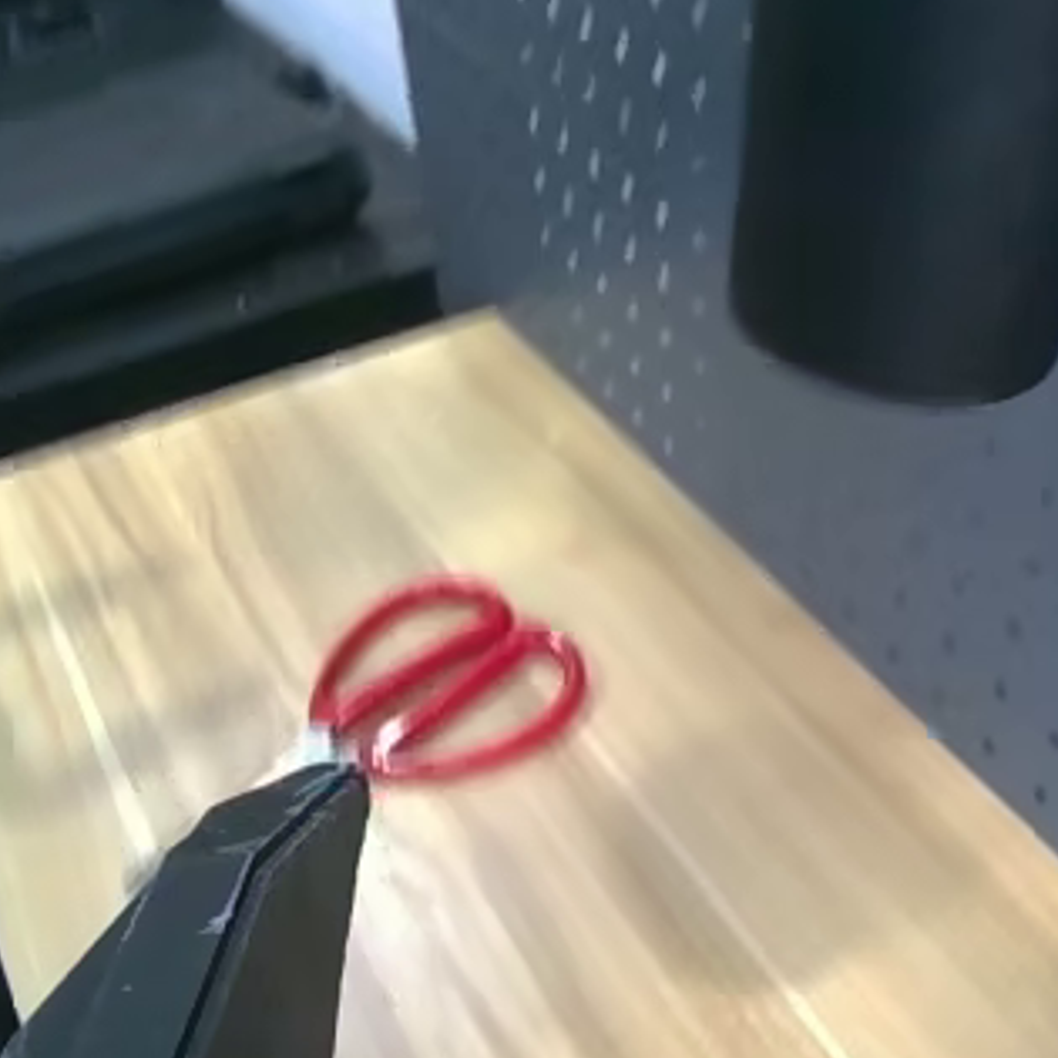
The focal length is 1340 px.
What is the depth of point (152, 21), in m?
1.226
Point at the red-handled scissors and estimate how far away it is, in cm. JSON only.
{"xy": [377, 723], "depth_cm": 45.1}
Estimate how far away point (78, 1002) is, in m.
0.086
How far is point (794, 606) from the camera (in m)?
0.489
